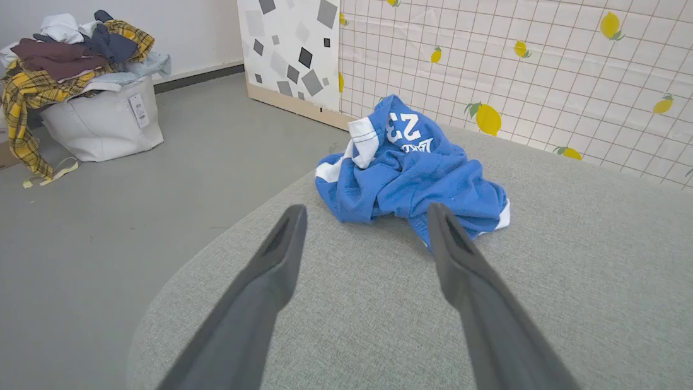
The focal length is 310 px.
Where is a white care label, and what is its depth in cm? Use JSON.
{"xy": [138, 107], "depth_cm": 104.0}
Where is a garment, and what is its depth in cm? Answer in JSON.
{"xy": [401, 169], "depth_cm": 29.6}
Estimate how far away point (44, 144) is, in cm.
113.2
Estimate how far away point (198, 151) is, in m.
1.146
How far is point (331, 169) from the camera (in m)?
0.338
